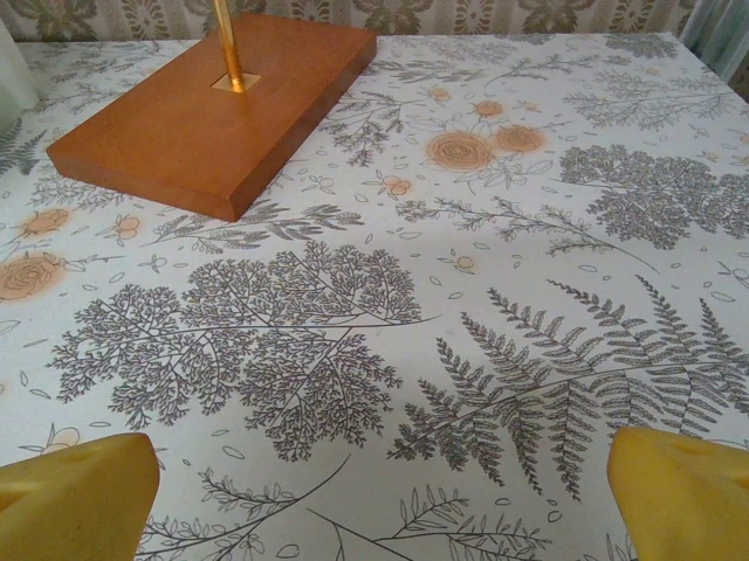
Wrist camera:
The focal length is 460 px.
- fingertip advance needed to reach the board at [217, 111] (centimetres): 22.7
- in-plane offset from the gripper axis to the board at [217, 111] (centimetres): 9.8 to the left, 4.8 up
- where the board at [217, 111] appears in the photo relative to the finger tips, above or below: above
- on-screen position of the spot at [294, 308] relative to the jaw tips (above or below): above
